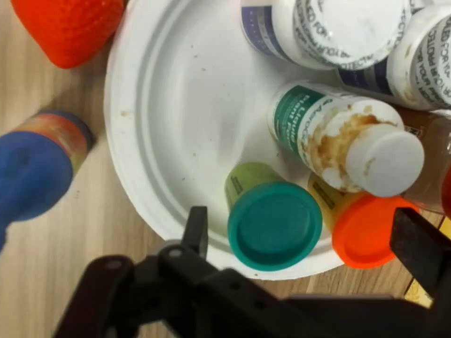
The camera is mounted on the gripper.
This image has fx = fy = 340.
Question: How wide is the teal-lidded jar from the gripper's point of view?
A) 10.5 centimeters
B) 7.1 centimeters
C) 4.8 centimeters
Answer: C)

